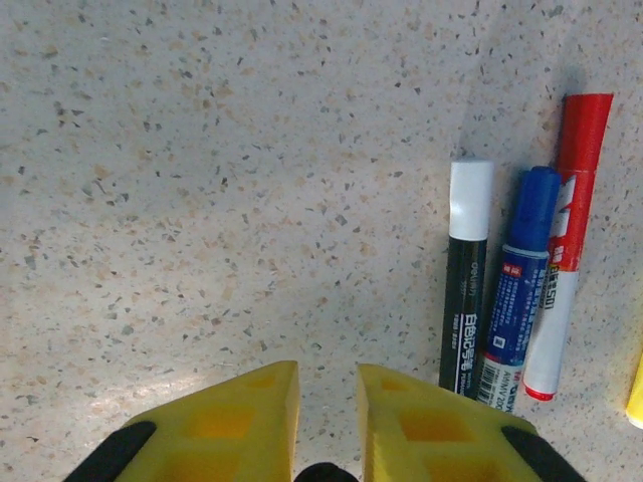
[request] Compared with the blue marker at pixel <525, 255>, is the red cap at pixel <586, 110> down or up in the picture?
(1) down
(2) up
[reply] 2
[request] Does a leftward translation of the gripper move it toward the white cap at pixel <472, 175>?
(1) Yes
(2) No
[reply] 2
[request] For moving the white cap at pixel <472, 175> to the blue marker at pixel <525, 255>, state the direction in the image: up or down.
(1) up
(2) down
[reply] 2
[request] If the gripper moves right, does it get farther from the red cap at pixel <586, 110>?
(1) No
(2) Yes
[reply] 1
[request] The blue marker at pixel <525, 255> to the right of the gripper?
(1) Yes
(2) No
[reply] 1
